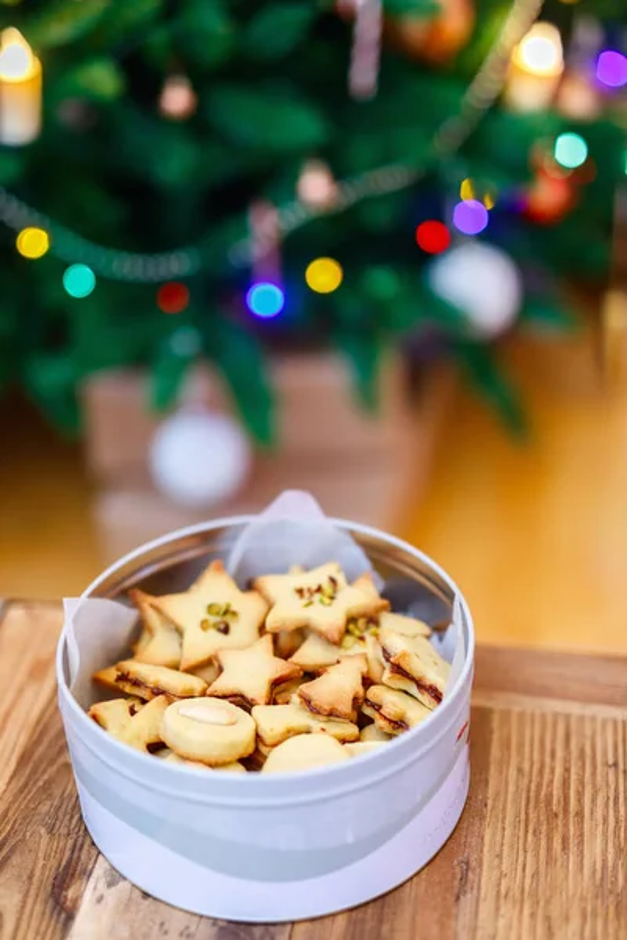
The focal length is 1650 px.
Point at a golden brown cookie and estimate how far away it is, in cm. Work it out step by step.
Pixel: (318, 600)
Edges: (257, 589), (386, 600)
Size in the image = √((386 − 257)² + (600 − 589)²) = 129 px
Real size ≈ 6.1 cm
Distance from the camera = focal length × real size / size in the image = 1650 × 6.1 / 129 = 78.0 cm
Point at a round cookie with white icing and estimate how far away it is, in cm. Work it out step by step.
Pixel: (209, 730)
Edges: (162, 723), (254, 738)
Size in the image = √((254 − 162)² + (738 − 723)²) = 93 px
Real size ≈ 4.0 cm
Distance from the camera = focal length × real size / size in the image = 1650 × 4.0 / 93 = 71.0 cm
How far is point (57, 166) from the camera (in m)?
1.313
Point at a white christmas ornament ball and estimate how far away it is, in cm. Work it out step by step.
Pixel: (199, 458)
Edges: (149, 459), (250, 458)
Size in the image = √((250 − 149)² + (459 − 458)²) = 101 px
Real size ≈ 8.5 cm
Distance from the camera = focal length × real size / size in the image = 1650 × 8.5 / 101 = 138.9 cm
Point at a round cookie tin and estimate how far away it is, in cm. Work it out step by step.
Pixel: (276, 812)
Edges: (85, 818), (467, 727)
Size in the image = √((467 − 85)² + (818 − 727)²) = 393 px
Real size ≈ 16.7 cm
Distance from the camera = focal length × real size / size in the image = 1650 × 16.7 / 393 = 70.1 cm
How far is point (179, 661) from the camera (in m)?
0.771
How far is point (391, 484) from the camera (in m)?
1.517
